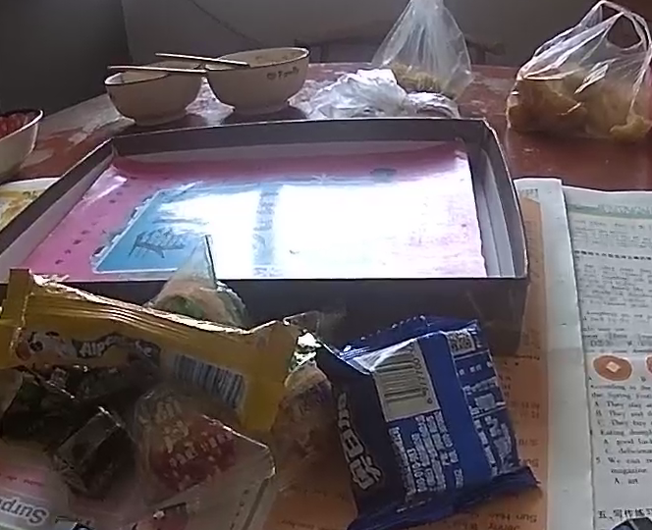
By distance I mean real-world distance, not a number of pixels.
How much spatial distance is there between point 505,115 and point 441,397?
46.8 cm

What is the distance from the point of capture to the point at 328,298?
0.26 m

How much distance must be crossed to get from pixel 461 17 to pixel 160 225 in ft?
3.92

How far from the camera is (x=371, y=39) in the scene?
4.563ft

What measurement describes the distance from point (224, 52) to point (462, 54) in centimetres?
101.6

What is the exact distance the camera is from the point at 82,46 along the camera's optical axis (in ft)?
4.14

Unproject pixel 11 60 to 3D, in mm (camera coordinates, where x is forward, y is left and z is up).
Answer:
(1018, 610, 417)

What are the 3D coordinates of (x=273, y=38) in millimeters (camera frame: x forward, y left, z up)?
(1444, 135, 573)

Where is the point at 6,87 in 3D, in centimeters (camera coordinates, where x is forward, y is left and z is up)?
(101.9, 61.5, 36.1)

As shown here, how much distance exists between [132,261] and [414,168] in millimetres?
202

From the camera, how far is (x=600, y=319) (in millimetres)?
278

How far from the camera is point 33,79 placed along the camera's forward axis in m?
1.10

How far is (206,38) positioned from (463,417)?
1465mm

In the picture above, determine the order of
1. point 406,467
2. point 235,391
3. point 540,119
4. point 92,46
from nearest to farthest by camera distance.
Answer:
point 406,467
point 235,391
point 540,119
point 92,46

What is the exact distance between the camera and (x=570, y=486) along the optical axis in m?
0.19

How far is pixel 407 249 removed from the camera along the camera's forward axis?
326 millimetres

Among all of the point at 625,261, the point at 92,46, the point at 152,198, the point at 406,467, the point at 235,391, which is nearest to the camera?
the point at 406,467

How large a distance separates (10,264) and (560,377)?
1.060ft

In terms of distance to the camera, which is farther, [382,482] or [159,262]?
[159,262]

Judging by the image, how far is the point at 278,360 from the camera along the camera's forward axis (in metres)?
0.21

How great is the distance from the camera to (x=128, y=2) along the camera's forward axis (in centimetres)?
142.1

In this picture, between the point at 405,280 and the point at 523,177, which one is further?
the point at 523,177

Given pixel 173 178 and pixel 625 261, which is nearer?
pixel 625 261
